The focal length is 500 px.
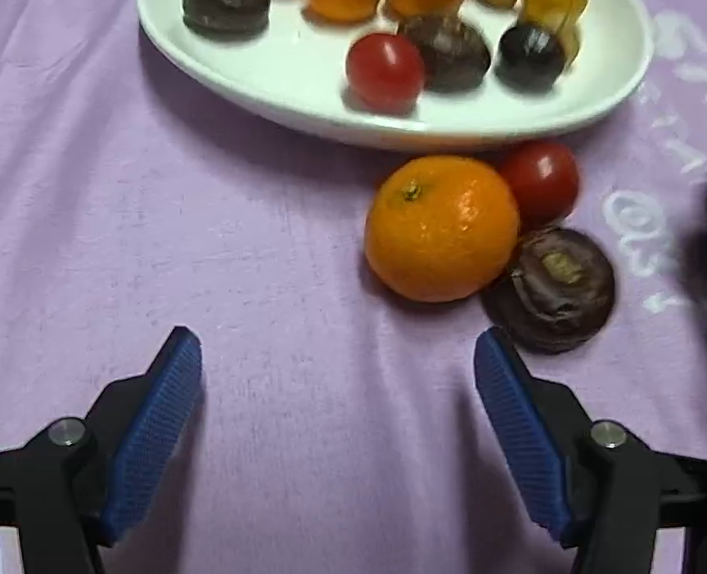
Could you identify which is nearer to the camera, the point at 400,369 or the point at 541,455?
the point at 541,455

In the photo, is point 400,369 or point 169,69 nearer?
point 400,369

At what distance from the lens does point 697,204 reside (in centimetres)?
18.1

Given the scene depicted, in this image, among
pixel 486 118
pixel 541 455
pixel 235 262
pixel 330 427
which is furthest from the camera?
pixel 486 118

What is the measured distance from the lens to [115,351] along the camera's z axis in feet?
0.455

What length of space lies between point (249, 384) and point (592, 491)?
9.6cm

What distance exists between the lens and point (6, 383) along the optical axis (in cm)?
12.6

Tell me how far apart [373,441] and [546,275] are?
6.8cm

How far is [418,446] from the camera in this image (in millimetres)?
132

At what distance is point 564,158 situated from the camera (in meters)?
0.152

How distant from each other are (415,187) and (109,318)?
0.100 meters

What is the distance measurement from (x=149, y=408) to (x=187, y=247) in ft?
0.268

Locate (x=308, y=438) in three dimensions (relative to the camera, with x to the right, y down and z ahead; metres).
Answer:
(-0.012, 0.041, 0.132)

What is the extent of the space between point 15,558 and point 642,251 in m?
0.231

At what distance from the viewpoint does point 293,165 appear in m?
0.180

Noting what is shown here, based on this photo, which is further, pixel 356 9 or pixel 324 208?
pixel 356 9

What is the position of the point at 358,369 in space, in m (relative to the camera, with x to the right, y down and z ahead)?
(0.001, 0.024, 0.143)

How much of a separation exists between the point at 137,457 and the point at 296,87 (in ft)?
0.520

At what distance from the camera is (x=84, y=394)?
5.14 inches

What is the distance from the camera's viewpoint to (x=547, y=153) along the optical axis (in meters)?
0.152

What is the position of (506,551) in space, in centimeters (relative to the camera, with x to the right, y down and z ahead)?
(4.1, 7.2, 11.7)

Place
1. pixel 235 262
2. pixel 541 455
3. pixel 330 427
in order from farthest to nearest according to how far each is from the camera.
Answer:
1. pixel 235 262
2. pixel 330 427
3. pixel 541 455

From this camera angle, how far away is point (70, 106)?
0.177 meters
